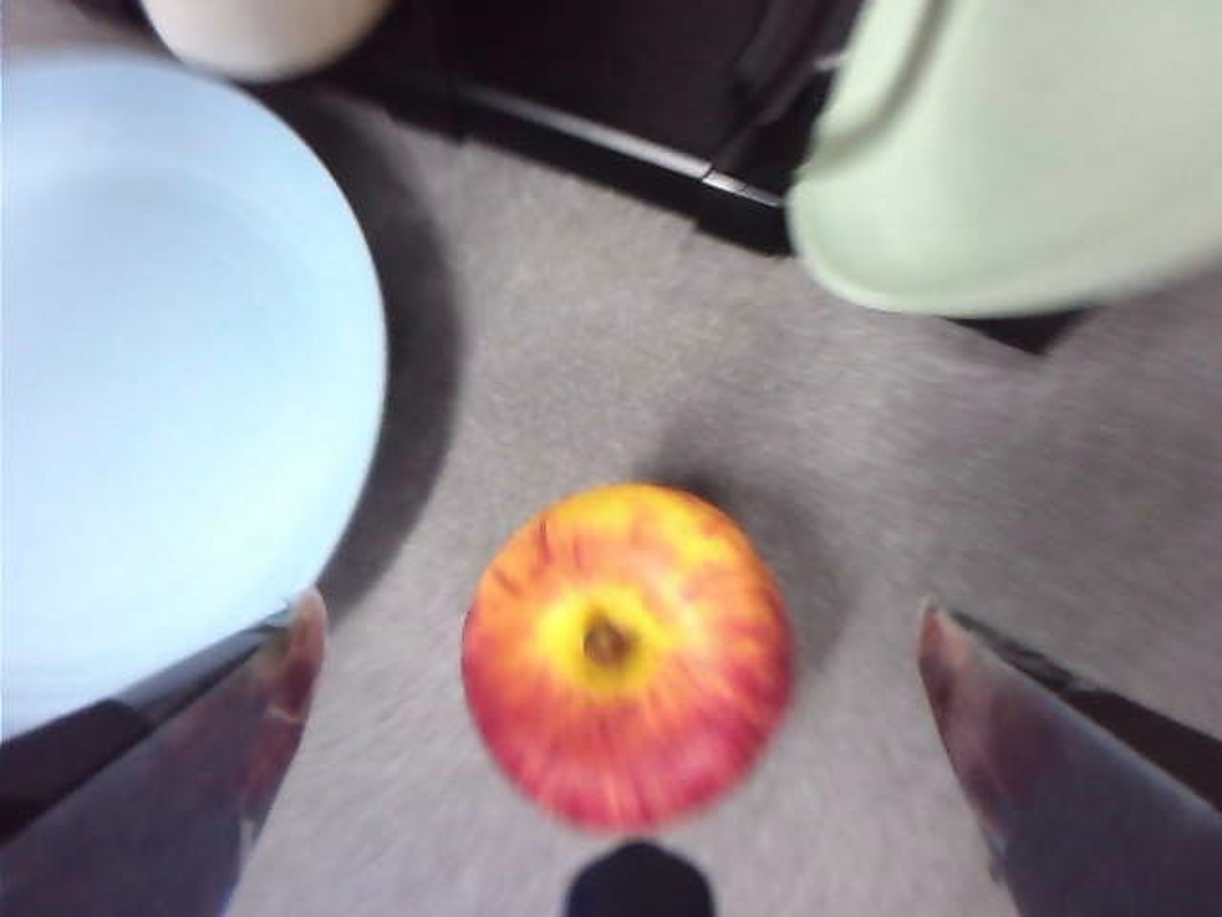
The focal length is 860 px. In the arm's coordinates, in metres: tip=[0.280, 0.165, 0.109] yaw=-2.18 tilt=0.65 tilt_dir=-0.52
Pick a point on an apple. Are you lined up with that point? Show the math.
Apple: pixel (629, 652)
Spot straight below the gripper: (634, 637)
Gap right in the picture ≈ -0.001 m
Gap up in the picture ≈ -0.003 m
Picture right, in the arm's axes = (cos(yaw), sin(yaw)) = (cos(-2.18), sin(-2.18)) = (-0.572, -0.820)
Picture up, in the arm's axes = (-sin(yaw), cos(yaw)) = (0.820, -0.572)
Move = gap right * picture right + gap up * picture up = -0.001 * (-0.572, -0.820) + (-0.003) * (0.820, -0.572) = (-0.002, 0.003) m
Target = tip + move = (0.280, 0.165) + (-0.002, 0.003) = (0.278, 0.168) m
Distance to move = sqrt((-0.002)^2 + 0.003^2) = 0.004 m
Lined up (within 0.02 m)? 0.004 < 0.02, so yes
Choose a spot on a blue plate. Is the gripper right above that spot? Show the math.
Blue plate: pixel (163, 365)
Spot straight below the gripper: (634, 637)
Gap right in the picture ≈ -0.136 m
Gap up in the picture ≈ 0.078 m
Picture right, in the arm's axes = (cos(yaw), sin(yaw)) = (cos(-2.18), sin(-2.18)) = (-0.572, -0.820)
Picture up, in the arm's axes = (-sin(yaw), cos(yaw)) = (0.820, -0.572)
Move = gap right * picture right + gap up * picture up = -0.136 * (-0.572, -0.820) + 0.078 * (0.820, -0.572) = (0.142, 0.067) m
Target = tip + move = (0.280, 0.165) + (0.142, 0.067) = (0.422, 0.232) m
Distance to move = sqrt(0.142^2 + 0.067^2) = 0.157 m
Lined up (within 0.02 m)? 0.157 >= 0.02, so no
